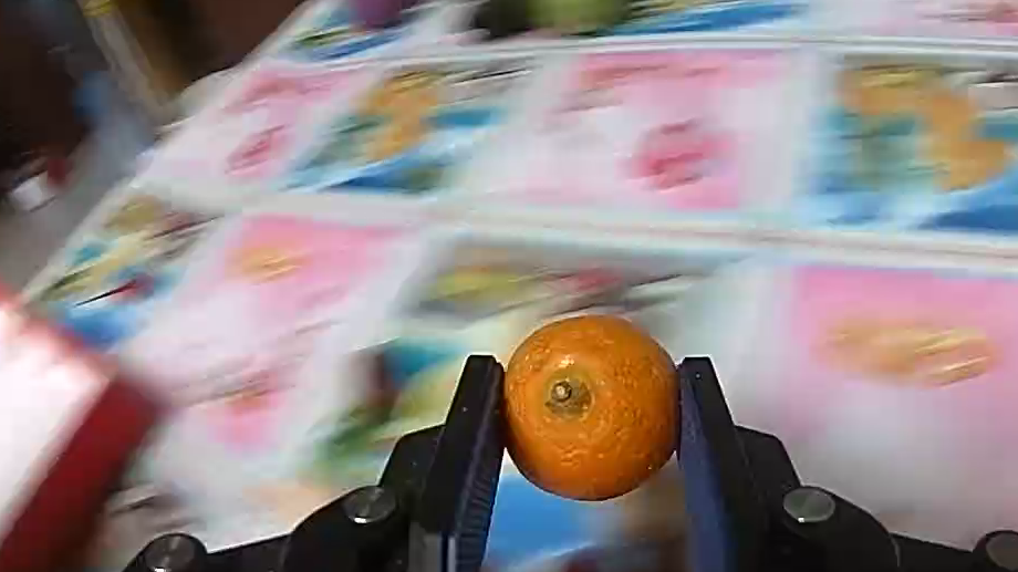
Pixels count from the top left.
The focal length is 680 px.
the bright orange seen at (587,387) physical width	1.1 inches
